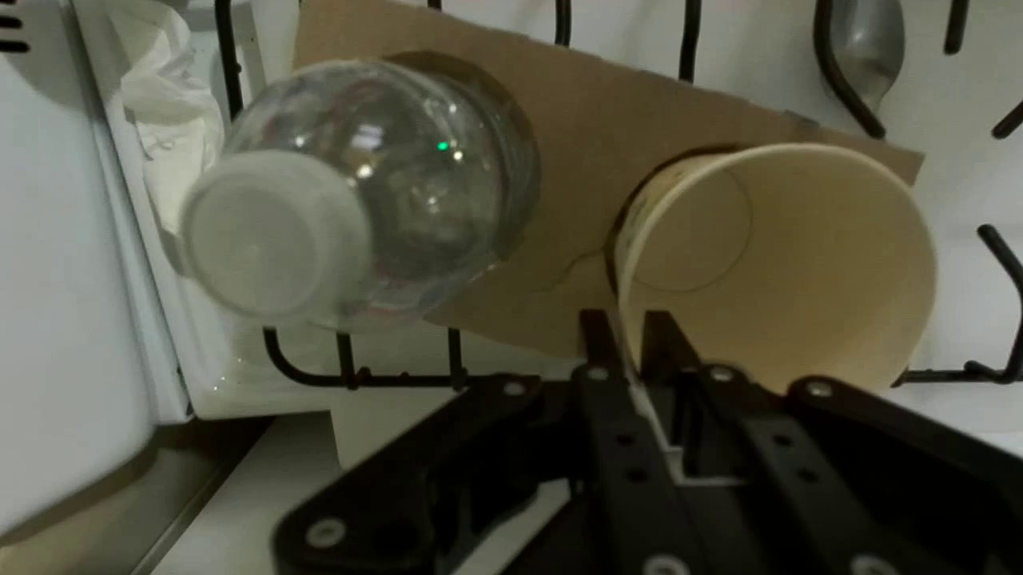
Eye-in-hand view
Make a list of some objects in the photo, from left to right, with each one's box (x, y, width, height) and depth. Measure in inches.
- white plastic wrapper: [106, 0, 119, 236]; 12.4 in
- clear plastic bottle: [178, 61, 361, 270]; 3.7 in
- black wire rack: [214, 0, 809, 390]; 13.7 in
- brown cardboard sheet: [295, 0, 627, 356]; 7.8 in
- metal spoon: [831, 0, 75, 113]; 10.8 in

